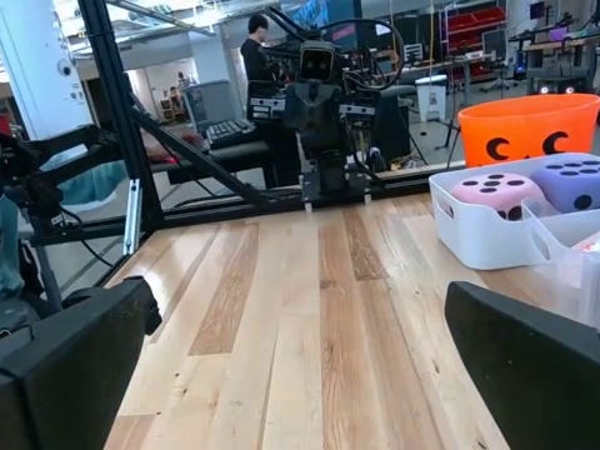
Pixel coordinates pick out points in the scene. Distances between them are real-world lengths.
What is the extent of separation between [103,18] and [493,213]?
2.187 ft

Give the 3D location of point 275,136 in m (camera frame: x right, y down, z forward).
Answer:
(-0.070, -0.243, 1.126)

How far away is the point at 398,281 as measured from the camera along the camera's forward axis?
18.83 inches

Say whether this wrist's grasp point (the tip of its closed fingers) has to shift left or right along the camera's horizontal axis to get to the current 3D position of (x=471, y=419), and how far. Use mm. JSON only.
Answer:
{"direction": "right", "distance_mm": 119}

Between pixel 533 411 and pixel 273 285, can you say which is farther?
pixel 273 285

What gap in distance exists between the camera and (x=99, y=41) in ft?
2.18

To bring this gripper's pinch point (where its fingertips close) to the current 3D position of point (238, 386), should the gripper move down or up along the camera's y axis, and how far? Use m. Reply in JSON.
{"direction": "down", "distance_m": 0.122}

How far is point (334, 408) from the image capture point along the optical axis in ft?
1.04

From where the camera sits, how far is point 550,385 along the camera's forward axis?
78mm

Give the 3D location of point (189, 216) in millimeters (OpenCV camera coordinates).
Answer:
(-212, -16, 765)

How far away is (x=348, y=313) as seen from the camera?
0.43 meters

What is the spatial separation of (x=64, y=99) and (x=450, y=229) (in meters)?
4.10

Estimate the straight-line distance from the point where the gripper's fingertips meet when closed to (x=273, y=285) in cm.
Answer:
40.3

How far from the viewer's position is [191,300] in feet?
1.62

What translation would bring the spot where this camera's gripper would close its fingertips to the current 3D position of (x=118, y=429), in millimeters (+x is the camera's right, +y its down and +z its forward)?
(-148, 148, 208)

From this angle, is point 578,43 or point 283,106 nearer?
point 283,106

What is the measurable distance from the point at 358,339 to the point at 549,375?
0.32m

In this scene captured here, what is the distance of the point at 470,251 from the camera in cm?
47.4

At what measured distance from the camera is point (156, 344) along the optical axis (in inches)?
16.49

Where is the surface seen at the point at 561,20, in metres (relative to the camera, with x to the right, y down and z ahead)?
(2.635, -2.070, 4.379)

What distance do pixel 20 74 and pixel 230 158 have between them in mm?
3492

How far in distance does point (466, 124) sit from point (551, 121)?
0.10 m

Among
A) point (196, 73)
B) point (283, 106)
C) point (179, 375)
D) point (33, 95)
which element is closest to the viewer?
point (179, 375)

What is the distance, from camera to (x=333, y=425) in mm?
302

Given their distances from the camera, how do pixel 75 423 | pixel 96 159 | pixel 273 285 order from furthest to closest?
pixel 96 159 → pixel 273 285 → pixel 75 423

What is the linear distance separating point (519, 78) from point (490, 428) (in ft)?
16.35

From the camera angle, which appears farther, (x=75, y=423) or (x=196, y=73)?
(x=196, y=73)
